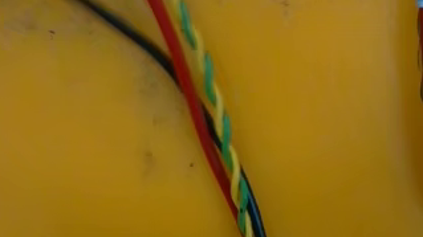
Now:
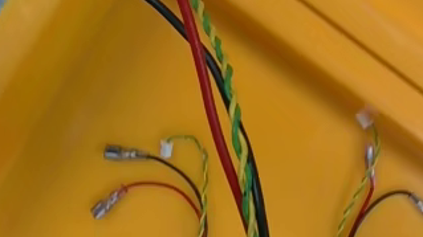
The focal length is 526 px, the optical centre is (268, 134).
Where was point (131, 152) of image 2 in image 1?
out of view
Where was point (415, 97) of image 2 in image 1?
out of view
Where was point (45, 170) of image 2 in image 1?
out of view
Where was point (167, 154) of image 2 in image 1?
out of view
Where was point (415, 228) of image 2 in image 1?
out of view
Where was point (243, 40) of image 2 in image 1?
out of view
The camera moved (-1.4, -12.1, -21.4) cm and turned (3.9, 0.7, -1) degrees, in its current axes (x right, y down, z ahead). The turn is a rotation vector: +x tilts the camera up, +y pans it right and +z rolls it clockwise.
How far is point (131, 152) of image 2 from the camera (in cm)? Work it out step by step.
Same point in image 1: out of view, so can't triangulate
Depth by eye ≈ 26.8 cm
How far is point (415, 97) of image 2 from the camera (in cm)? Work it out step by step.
Same point in image 1: out of view, so can't triangulate
Depth by eye ≈ 20.8 cm
